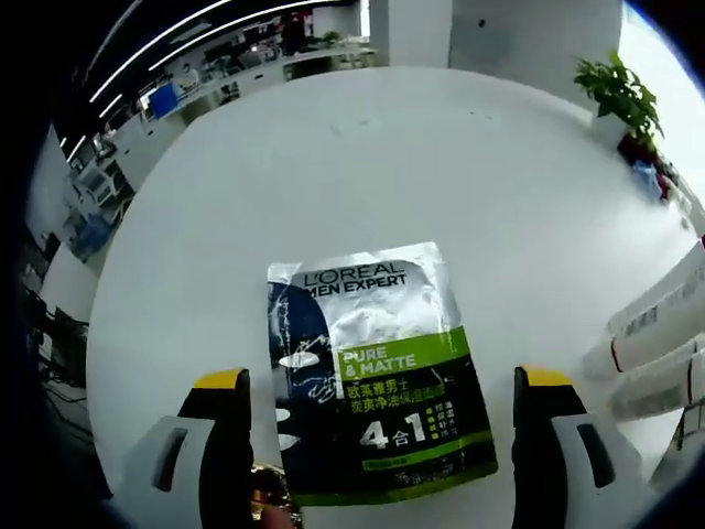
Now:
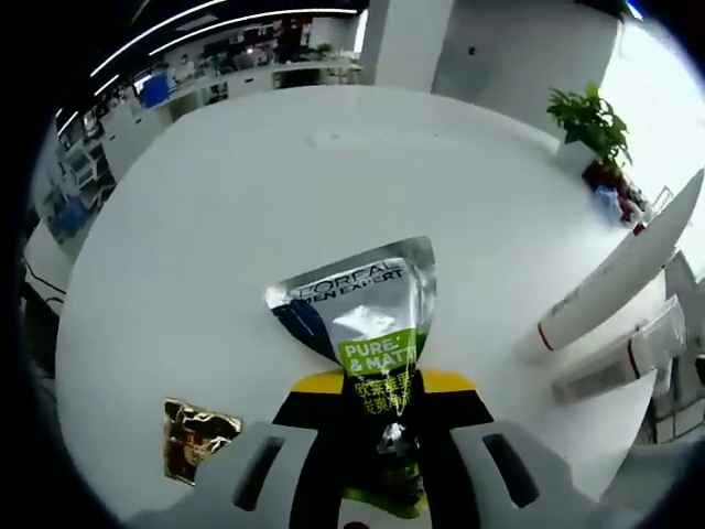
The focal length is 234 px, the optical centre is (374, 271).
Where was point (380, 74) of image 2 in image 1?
[393, 55]
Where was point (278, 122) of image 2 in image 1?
[295, 114]
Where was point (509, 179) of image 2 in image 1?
[554, 158]
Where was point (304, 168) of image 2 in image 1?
[332, 161]
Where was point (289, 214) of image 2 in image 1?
[321, 221]
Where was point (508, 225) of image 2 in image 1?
[565, 215]
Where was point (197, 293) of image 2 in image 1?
[224, 329]
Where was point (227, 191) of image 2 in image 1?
[246, 198]
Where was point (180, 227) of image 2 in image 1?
[196, 247]
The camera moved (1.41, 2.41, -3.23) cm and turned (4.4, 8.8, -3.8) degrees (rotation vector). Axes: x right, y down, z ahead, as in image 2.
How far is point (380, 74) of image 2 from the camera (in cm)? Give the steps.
Match in image 1: (393, 55)
Lens distortion: too large to triangulate
Depth ≈ 175.0 cm
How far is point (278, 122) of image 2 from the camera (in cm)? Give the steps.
Match in image 1: (295, 114)
Lens distortion: too large to triangulate
Depth ≈ 35.7 cm
